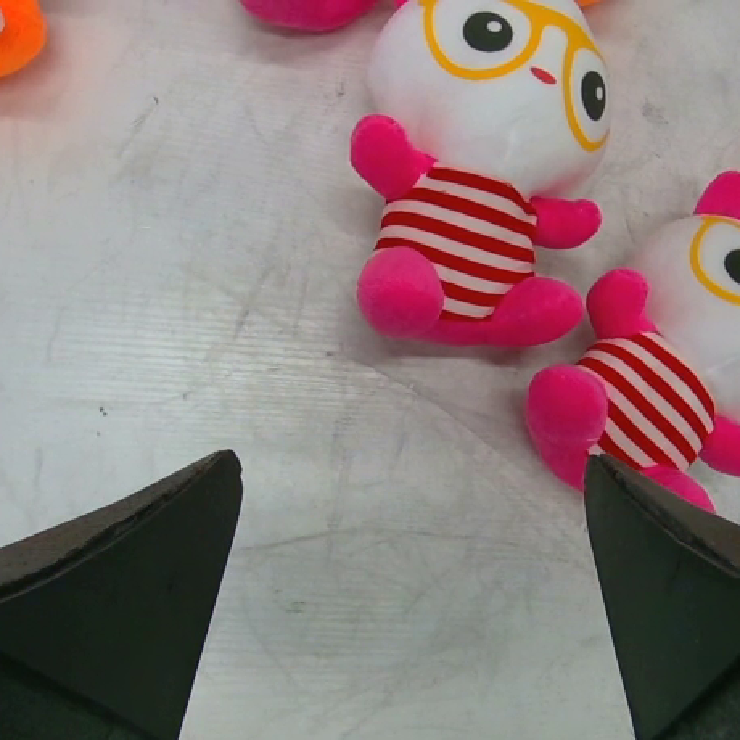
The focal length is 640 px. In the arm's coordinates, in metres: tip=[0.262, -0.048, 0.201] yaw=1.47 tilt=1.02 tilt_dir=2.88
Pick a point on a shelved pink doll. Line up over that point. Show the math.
Shelved pink doll: at (716, 346)
Spot straight below the gripper: (342, 466)
Error right in the image ≈ 0.169 m
Error up in the image ≈ 0.057 m
Image right, in the arm's axes = (cos(yaw), sin(yaw)) = (cos(1.47), sin(1.47)) = (0.101, 0.995)
Image up, in the arm's axes = (-sin(yaw), cos(yaw)) = (-0.995, 0.101)
Move = error right · image right + error up · image up = 0.169 · (0.101, 0.995) + 0.057 · (-0.995, 0.101) = (-0.040, 0.174) m
Goal = tip + move = (0.262, -0.048) + (-0.040, 0.174) = (0.222, 0.126) m
Length of the move = √((-0.040)² + 0.174²) = 0.179 m
Lined up before the move (within 0.02 m)? 0.179 ≥ 0.02, so no
